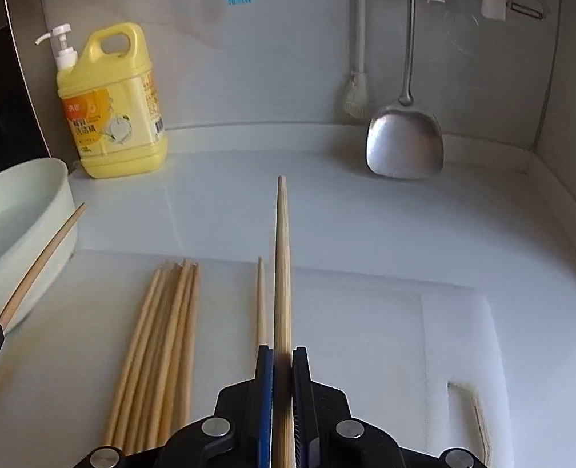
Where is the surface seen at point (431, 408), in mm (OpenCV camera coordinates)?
(90, 105, 185)

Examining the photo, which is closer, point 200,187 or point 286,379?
point 286,379

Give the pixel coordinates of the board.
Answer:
(364, 324)

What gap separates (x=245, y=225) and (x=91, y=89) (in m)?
0.288

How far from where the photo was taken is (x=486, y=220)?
1.155ft

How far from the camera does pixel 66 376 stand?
20.8 cm

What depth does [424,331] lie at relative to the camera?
23.2 centimetres

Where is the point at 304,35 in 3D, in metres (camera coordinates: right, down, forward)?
(0.023, -0.263, 0.410)

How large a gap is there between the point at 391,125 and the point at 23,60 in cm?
53.3

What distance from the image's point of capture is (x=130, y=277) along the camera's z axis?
291 millimetres

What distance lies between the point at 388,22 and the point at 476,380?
0.411 metres

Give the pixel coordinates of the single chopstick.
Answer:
(261, 324)

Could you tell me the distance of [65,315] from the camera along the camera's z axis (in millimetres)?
257

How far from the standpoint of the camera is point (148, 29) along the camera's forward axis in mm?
417

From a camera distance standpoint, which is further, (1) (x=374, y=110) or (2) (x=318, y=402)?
(1) (x=374, y=110)

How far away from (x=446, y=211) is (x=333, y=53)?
0.248 metres

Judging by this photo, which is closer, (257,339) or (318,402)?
(318,402)

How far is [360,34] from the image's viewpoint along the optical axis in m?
0.386

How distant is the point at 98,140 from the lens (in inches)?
17.03
